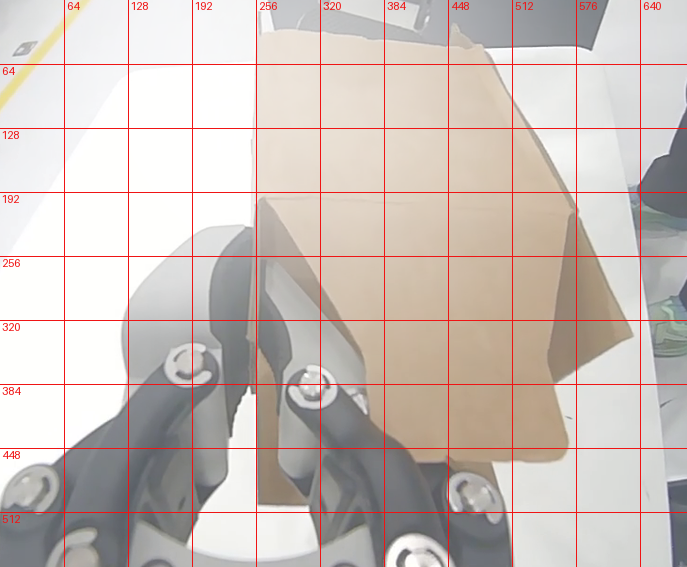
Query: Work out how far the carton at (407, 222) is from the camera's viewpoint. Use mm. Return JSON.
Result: {"estimate_mm": 118}
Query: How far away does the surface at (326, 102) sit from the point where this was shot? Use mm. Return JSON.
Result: {"estimate_mm": 133}
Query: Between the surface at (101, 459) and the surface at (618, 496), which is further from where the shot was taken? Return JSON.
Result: {"estimate": "surface at (618, 496)"}
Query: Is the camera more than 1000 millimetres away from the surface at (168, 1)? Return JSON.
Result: {"estimate": true}
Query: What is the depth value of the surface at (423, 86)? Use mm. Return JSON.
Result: {"estimate_mm": 149}
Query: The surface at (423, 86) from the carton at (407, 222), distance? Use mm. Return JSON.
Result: {"estimate_mm": 58}
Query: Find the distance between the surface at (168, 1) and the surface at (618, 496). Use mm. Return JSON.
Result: {"estimate_mm": 2549}
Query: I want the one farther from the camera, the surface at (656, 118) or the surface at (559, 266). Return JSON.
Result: {"estimate": "surface at (656, 118)"}
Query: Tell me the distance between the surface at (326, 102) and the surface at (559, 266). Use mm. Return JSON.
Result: {"estimate_mm": 77}
